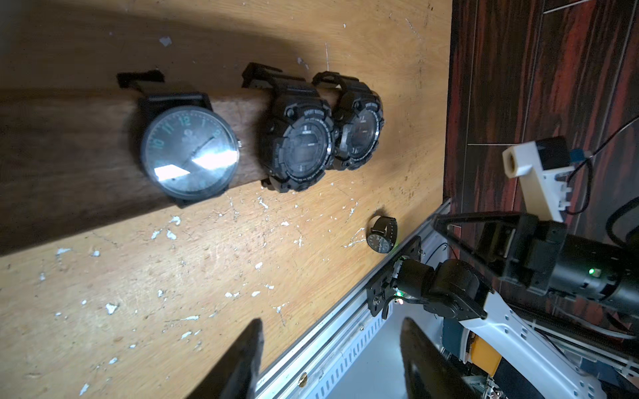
* **the stand at (69,145) from fingertips, gripper axes:** Left by 90 millimetres; up by 69 millimetres; forward by 16 millimetres
